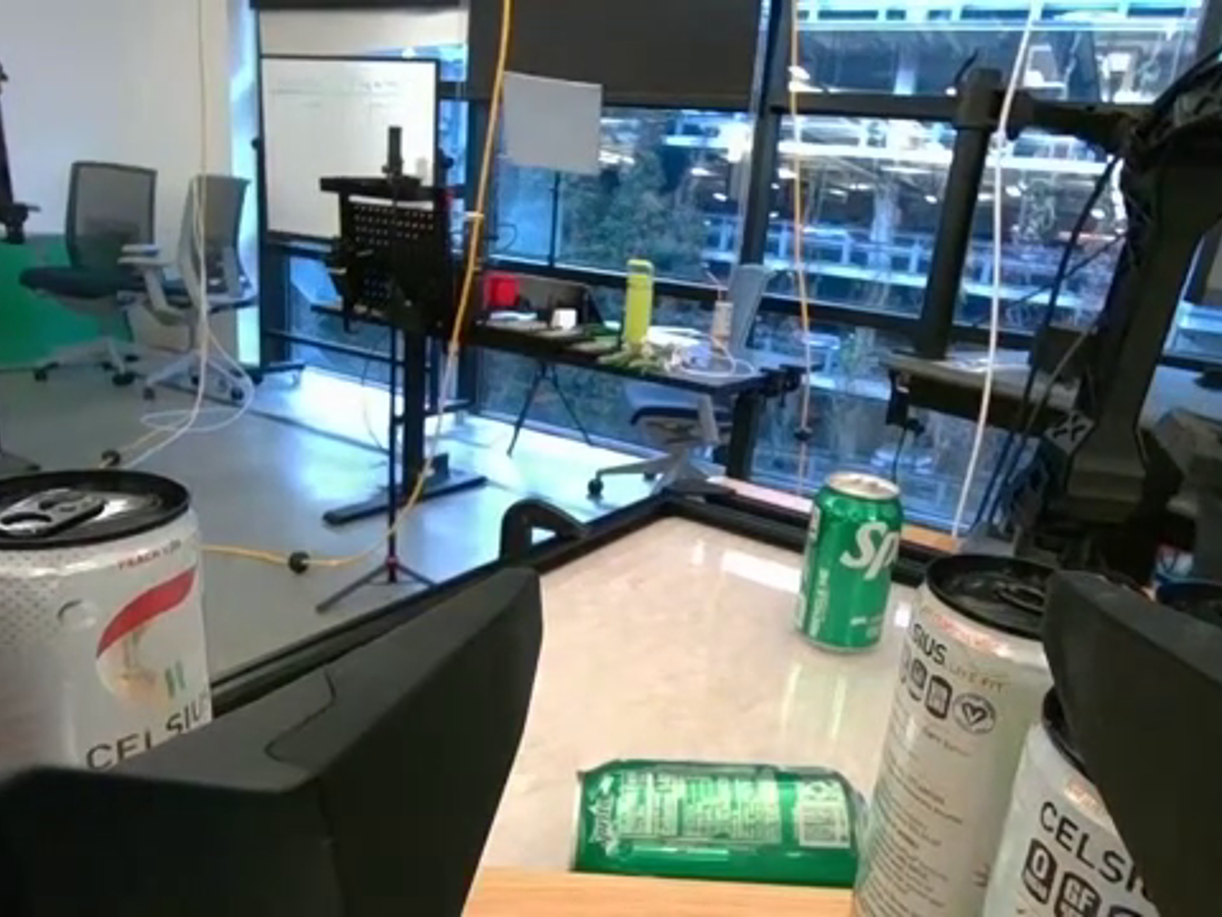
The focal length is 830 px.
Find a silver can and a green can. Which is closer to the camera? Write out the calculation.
Silver can: pixel (973, 673), depth ≈ 20.6 cm
Green can: pixel (854, 533), depth ≈ 56.9 cm
Comparison: 20.6 < 56.9
Closer to the camera: silver can
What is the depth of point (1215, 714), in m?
0.074
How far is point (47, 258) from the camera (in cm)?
369.2
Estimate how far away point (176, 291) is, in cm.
373.6
